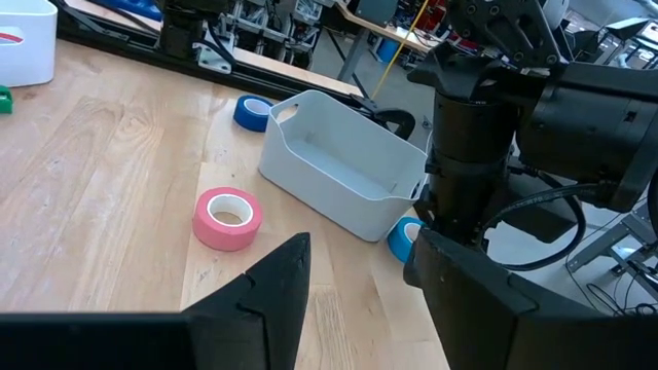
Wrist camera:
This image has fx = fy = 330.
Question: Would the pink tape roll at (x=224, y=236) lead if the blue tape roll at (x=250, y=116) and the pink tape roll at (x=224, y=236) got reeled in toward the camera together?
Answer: Yes

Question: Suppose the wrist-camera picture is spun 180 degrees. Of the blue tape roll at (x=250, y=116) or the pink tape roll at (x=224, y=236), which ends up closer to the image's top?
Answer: The pink tape roll

